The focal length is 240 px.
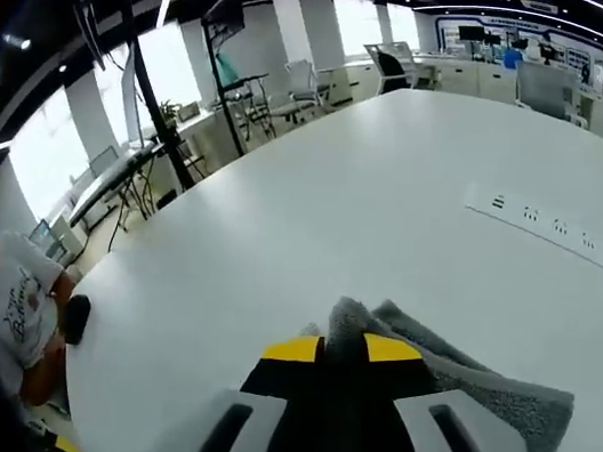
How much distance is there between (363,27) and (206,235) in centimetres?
579.6

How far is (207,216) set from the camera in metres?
0.35

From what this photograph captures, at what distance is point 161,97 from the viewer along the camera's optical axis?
126.52 inches

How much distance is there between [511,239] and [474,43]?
5.89 meters

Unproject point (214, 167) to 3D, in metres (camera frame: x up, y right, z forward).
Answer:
(0.717, -1.094, 2.783)

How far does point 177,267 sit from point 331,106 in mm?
3863

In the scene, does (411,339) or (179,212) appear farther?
(179,212)

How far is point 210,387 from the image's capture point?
0.15 meters

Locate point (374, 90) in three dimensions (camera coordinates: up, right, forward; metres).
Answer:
(1.804, 0.901, 2.718)

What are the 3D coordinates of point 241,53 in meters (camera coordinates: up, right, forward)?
(3.091, -1.206, 3.435)

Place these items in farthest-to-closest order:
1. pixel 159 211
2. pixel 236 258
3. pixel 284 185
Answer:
pixel 159 211 → pixel 284 185 → pixel 236 258

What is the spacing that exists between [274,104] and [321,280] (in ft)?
10.61

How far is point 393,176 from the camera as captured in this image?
0.972 feet

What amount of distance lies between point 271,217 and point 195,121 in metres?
1.88

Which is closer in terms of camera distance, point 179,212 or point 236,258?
point 236,258

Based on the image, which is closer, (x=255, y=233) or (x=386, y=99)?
(x=255, y=233)

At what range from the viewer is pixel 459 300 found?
146 millimetres

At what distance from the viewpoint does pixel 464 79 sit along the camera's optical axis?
162.8 cm

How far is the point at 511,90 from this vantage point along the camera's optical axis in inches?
48.12

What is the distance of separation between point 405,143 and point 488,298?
30.7 cm

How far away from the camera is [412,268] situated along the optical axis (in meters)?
0.18

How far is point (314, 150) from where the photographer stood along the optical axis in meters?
0.43

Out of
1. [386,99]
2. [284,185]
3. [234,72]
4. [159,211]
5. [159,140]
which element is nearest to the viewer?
[284,185]
